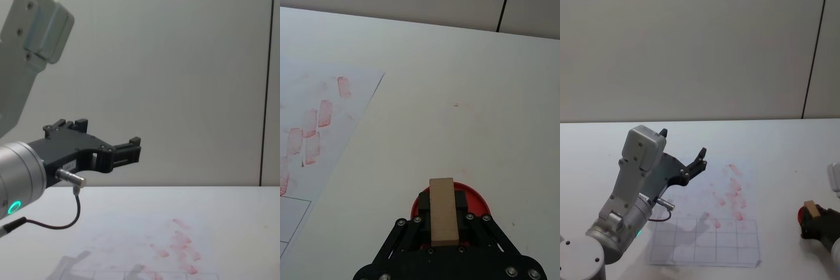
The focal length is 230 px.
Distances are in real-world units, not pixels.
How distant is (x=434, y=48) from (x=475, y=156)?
0.668 ft

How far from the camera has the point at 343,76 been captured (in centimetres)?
31.4

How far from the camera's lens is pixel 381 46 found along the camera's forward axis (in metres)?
0.356

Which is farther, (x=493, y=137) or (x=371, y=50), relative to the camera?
(x=371, y=50)

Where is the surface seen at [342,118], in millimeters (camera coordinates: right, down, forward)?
(-88, -25, 270)

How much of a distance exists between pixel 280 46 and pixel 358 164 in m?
0.246

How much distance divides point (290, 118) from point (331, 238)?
5.99 inches

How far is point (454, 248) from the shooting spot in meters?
0.111

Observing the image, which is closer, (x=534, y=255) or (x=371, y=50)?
(x=534, y=255)

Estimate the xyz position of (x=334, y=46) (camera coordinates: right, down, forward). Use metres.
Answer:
(-0.128, -0.141, 0.354)

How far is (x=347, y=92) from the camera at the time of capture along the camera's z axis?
0.296m

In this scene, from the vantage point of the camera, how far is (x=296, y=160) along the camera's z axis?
236 millimetres

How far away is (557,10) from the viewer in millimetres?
361

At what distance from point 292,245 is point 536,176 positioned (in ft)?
0.732

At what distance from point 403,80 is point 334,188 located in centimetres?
16.7

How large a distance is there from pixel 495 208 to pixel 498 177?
3.4 cm

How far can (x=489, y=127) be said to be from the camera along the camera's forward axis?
26.5 cm

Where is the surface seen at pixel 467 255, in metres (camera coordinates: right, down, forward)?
(0.022, 0.054, 0.106)

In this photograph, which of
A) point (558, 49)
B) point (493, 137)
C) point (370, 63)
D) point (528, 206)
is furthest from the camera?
point (558, 49)

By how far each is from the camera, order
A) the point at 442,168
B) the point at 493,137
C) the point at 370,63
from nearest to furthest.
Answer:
1. the point at 442,168
2. the point at 493,137
3. the point at 370,63

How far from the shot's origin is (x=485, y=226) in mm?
139

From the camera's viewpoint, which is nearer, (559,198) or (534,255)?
(534,255)

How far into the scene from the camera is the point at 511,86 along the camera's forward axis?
0.308m
